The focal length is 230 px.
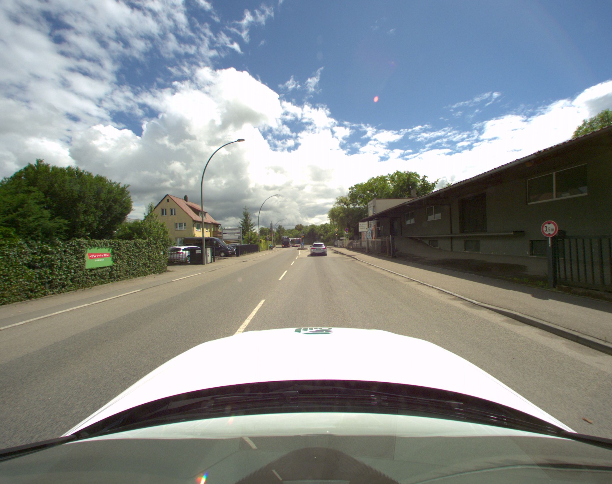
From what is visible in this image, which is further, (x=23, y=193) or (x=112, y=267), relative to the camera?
(x=112, y=267)

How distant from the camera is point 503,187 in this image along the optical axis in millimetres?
13251

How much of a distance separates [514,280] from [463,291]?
2143 mm

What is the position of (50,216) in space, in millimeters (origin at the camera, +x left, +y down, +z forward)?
(8630, -787, 7598)

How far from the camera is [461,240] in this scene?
1708 centimetres

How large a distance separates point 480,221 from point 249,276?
15.4m

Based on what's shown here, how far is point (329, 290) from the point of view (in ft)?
24.0

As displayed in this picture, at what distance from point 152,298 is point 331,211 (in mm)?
48354

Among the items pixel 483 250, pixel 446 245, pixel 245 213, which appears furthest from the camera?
pixel 245 213

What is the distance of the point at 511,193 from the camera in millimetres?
12729

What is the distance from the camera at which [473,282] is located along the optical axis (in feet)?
24.6

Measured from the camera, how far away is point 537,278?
23.3 feet

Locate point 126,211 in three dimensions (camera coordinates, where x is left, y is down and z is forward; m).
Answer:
(8.51, -1.33, 10.58)

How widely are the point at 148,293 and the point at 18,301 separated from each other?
3.19m

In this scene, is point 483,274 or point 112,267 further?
point 112,267

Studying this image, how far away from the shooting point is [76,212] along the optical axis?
8504mm

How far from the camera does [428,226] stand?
21756mm

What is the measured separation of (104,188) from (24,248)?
343 centimetres

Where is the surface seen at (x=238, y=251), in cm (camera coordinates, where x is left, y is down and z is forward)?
(888, 128, 2814)

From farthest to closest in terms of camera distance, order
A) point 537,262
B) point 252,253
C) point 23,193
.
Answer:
point 252,253 > point 537,262 > point 23,193

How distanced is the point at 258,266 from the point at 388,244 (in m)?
10.1

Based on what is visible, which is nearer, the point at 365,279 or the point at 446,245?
the point at 365,279

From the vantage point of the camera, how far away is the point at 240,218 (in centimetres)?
4758
